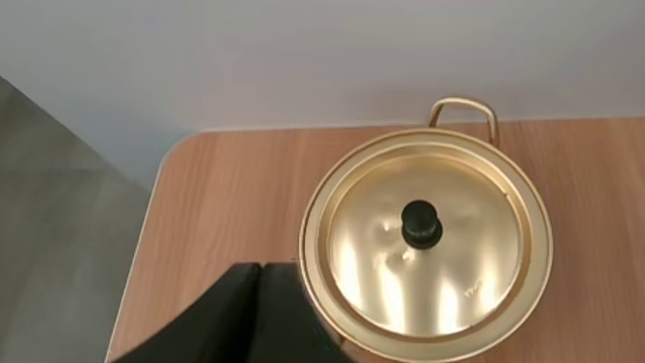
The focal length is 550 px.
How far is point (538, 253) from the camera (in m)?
0.347
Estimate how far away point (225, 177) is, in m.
0.525
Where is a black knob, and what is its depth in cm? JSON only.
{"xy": [421, 228], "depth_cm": 34.9}
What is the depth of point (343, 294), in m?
0.366
